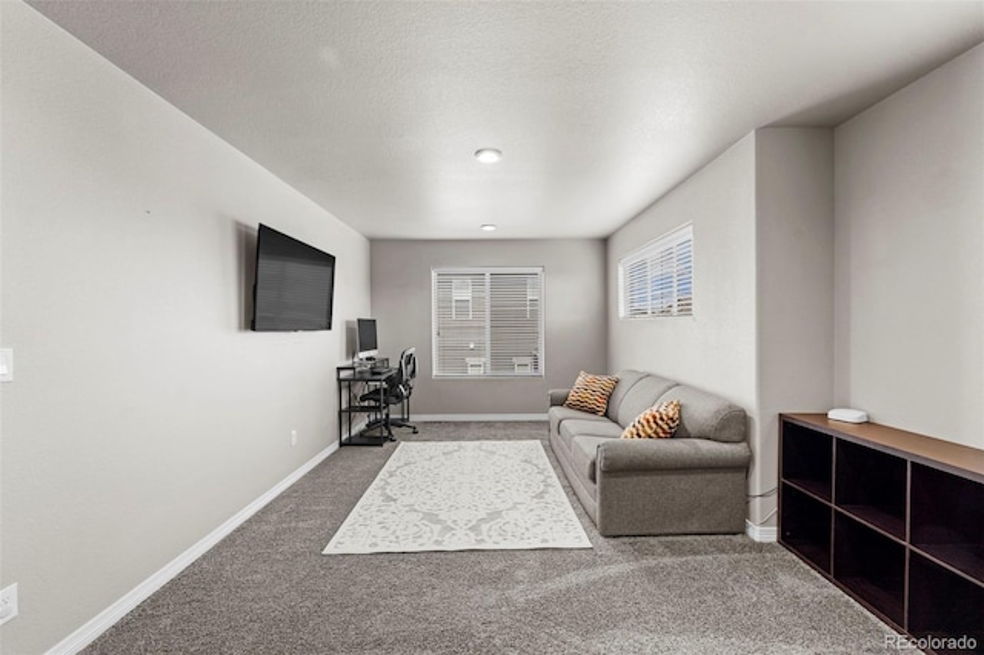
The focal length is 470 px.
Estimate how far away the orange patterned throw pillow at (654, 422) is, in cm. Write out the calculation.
Endpoints: (624, 429), (678, 429)
True size ≈ 36.0 cm
Size in pixels = 678 − 624 = 54 px
Depth = focal length × true size ÷ size in pixels = 470 × 36.0 ÷ 54 = 313.3 cm
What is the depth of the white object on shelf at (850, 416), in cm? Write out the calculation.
Endpoints: (826, 413), (869, 418)
True size ≈ 23.3 cm
Size in pixels = √((869 − 826)² + (418 − 413)²) = 43 px
Depth = focal length × true size ÷ size in pixels = 470 × 23.3 ÷ 43 = 254.7 cm
